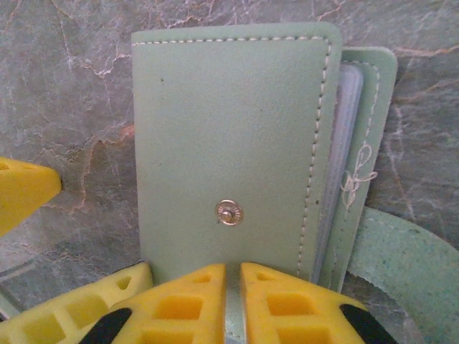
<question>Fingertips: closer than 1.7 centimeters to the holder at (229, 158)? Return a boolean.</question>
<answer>false</answer>
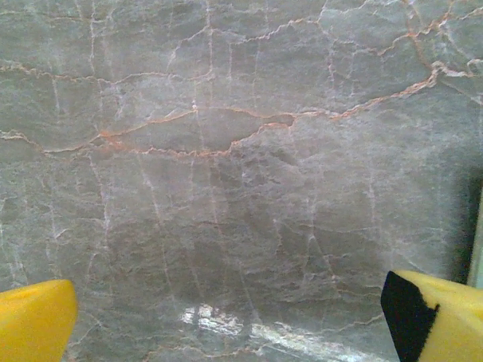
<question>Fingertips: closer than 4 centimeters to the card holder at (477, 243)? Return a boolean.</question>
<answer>false</answer>
